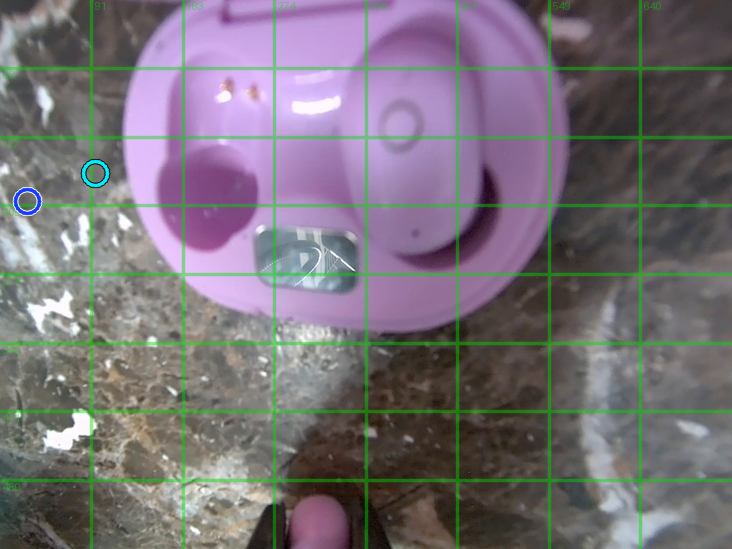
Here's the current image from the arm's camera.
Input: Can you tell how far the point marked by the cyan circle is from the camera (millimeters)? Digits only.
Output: 76
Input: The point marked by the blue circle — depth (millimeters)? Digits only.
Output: 81
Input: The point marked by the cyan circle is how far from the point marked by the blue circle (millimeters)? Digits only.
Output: 23
